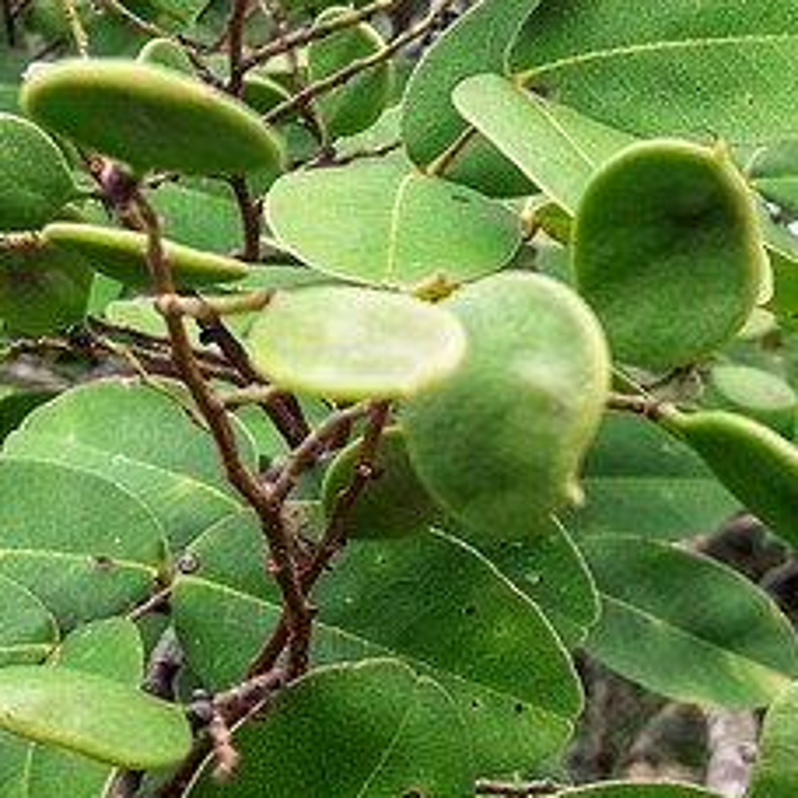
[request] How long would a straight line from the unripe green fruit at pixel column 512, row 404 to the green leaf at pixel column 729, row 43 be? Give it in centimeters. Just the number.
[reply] 12.4
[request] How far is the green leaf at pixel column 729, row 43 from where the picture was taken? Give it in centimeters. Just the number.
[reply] 33.2
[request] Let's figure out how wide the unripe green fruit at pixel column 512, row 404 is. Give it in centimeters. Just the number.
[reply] 2.3
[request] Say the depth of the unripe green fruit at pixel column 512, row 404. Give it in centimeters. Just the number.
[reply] 23.6
